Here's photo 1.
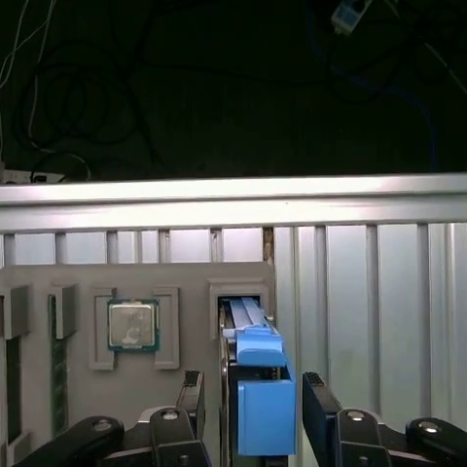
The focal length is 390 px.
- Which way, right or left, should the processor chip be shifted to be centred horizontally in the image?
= right
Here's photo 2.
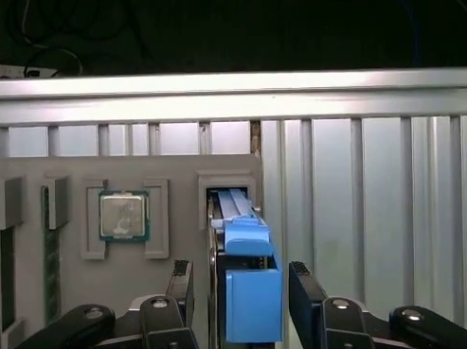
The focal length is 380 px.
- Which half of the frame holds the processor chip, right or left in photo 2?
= left
